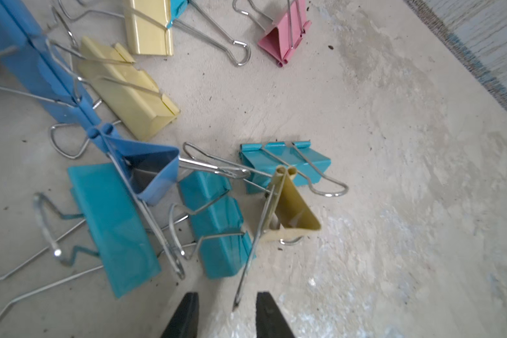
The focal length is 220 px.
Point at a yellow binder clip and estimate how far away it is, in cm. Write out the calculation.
Pixel: (129, 91)
Edges: (104, 100), (138, 69)
Size in pixels = √((138 − 104)² + (100 − 69)²) = 46 px
Actual size ≈ 2.3 cm
Distance = focal length × actual size ÷ size in pixels = 220 × 2.3 ÷ 46 = 11.0 cm
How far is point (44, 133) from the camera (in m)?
0.10
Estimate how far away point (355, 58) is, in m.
0.20
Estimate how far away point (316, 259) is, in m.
0.13
